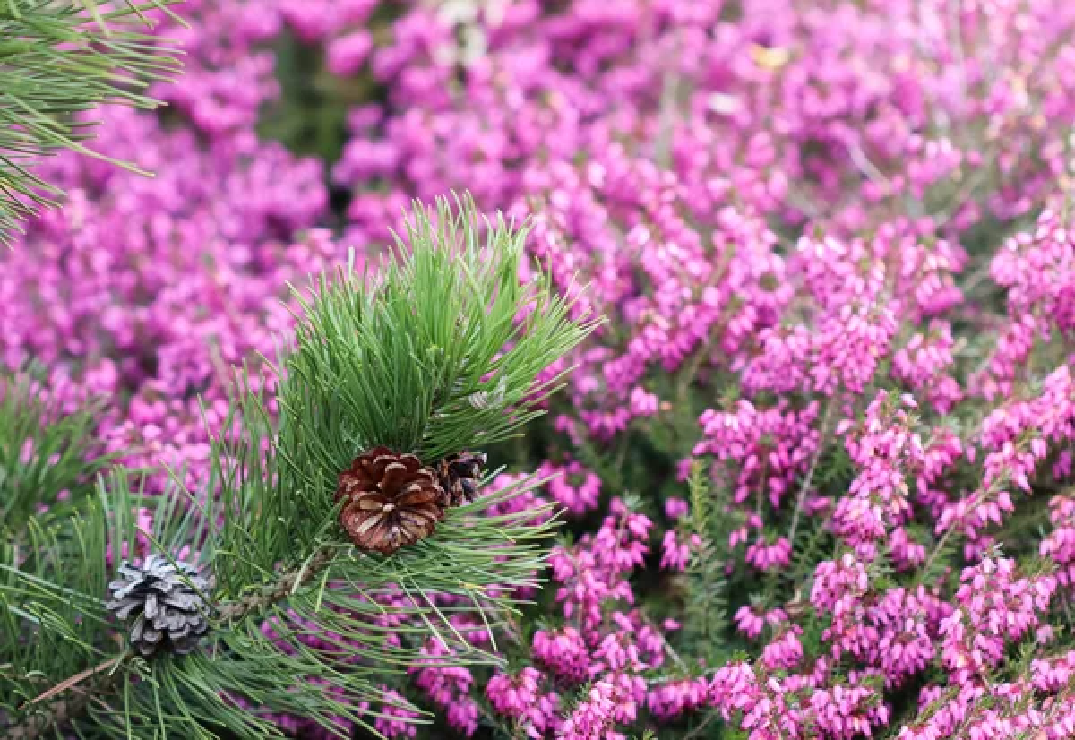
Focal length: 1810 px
Of the grey pine cone @ [162, 604] and the spot at pixel [622, 475], which is a longer way from the camera? spot at pixel [622, 475]
How far does the camera sit from the spot at pixel [615, 576], in centimetres? Just the number. 82.3
How far from the camera would you say the spot at pixel [321, 405] is, in centimetres? Just the number. 68.4
What depth does the camera see the spot at pixel [963, 629] at, in centimetres? Just the number. 74.8
